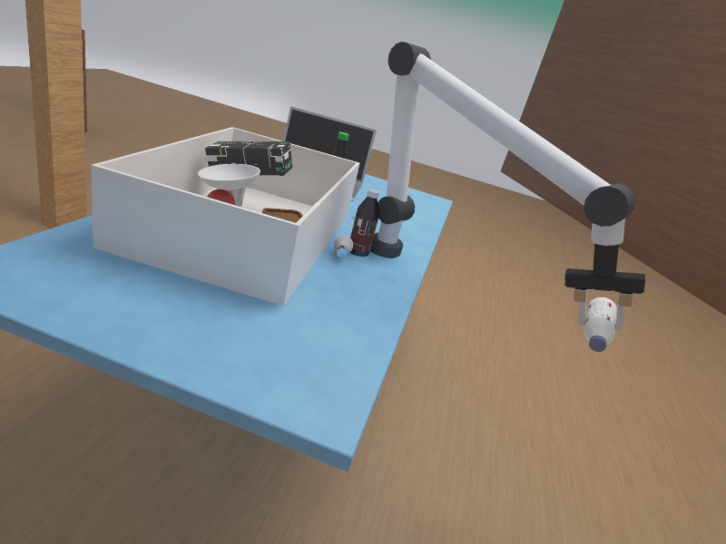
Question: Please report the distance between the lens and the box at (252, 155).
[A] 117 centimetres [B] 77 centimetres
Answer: [A]

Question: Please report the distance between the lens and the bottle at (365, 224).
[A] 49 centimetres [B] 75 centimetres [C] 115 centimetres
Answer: [C]

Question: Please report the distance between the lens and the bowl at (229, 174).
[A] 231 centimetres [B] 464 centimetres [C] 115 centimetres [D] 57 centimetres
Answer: [C]

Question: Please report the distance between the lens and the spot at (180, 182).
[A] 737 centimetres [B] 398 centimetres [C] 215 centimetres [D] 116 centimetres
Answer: [D]

